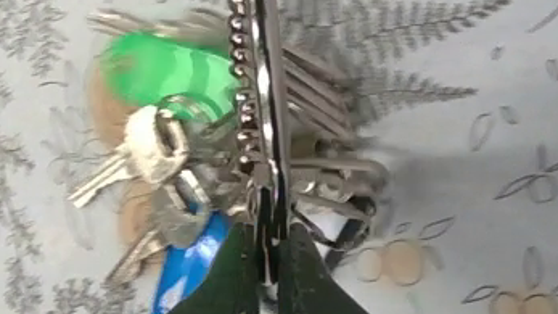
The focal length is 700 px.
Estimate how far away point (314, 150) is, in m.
0.190
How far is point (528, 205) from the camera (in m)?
0.176
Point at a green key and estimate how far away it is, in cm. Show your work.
Pixel: (155, 68)
Opposite edges: (162, 100), (176, 42)
Span in pixels = sqrt((176 - 162)^2 + (100 - 42)^2) = 60 px
True span: about 1.8 cm
Distance = focal length * true span / span in pixels = 700 * 1.8 / 60 = 21.0 cm
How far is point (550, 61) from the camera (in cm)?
17.1
